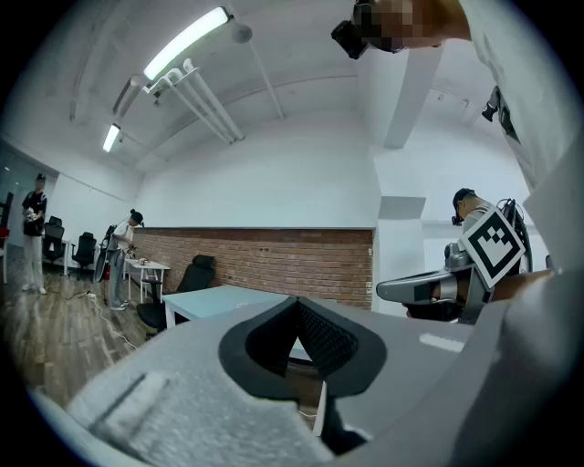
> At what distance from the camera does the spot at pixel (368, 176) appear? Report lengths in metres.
About 1.20 m.
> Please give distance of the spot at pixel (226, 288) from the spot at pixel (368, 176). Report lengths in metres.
About 1.80 m.
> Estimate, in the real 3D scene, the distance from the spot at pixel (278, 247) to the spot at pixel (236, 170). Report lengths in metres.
About 1.14 m.
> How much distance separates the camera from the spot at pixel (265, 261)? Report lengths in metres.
About 1.39 m.
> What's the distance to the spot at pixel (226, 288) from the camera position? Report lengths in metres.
About 1.26 m.
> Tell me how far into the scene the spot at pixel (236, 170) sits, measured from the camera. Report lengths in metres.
About 1.60 m.
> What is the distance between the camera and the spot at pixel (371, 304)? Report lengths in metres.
About 1.07 m.
